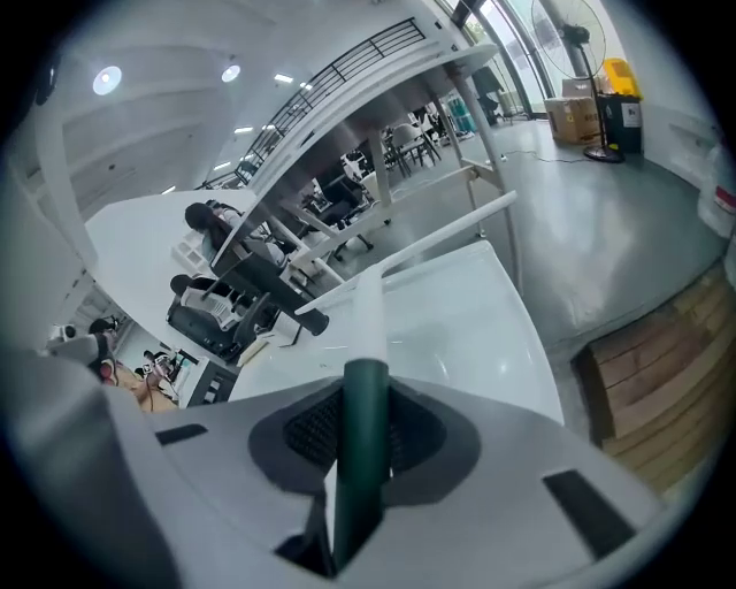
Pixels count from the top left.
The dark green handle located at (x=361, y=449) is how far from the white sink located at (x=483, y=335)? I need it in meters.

~0.141 m.

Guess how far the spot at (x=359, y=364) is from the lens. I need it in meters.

~0.091 m.

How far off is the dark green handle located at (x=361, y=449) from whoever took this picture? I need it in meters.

~0.072 m.

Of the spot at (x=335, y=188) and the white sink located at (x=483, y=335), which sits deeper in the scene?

The spot at (x=335, y=188).

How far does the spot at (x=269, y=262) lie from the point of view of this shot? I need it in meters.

~1.100 m.

